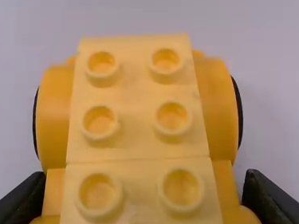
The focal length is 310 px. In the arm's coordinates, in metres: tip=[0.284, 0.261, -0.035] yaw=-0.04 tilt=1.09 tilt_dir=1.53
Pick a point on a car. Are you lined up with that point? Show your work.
Car: at (141, 119)
Where the gripper would land if it went straight down: (146, 189)
Error right in the image ≈ -0.001 m
Error up in the image ≈ 0.006 m
Image right, in the arm's axes = (cos(yaw), sin(yaw)) = (cos(-0.04), sin(-0.04)) = (0.999, -0.040)
Image up, in the arm's axes = (-sin(yaw), cos(yaw)) = (0.040, 0.999)
Move = error right * image right + error up * image up = -0.001 * (0.999, -0.040) + 0.006 * (0.040, 0.999) = (-0.001, 0.006) m
Target = tip + move = (0.284, 0.261) + (-0.001, 0.006) = (0.283, 0.267) m
Length of the move = sqrt((-0.001)^2 + 0.006^2) = 0.006 m
Lined up (within 0.02 m)? 0.006 < 0.02, so yes
